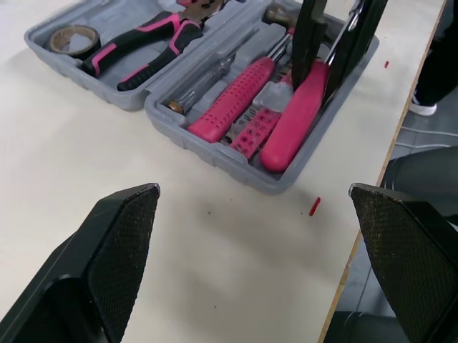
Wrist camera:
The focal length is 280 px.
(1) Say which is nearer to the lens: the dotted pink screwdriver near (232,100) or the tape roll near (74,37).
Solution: dotted pink screwdriver
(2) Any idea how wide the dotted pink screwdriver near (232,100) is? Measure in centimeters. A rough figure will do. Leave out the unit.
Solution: 2
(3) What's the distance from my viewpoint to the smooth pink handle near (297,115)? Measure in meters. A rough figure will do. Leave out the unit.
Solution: 0.20
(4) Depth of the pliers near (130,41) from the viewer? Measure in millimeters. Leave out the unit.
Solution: 240
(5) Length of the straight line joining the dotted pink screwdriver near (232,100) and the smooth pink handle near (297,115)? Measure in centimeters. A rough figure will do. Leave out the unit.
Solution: 5
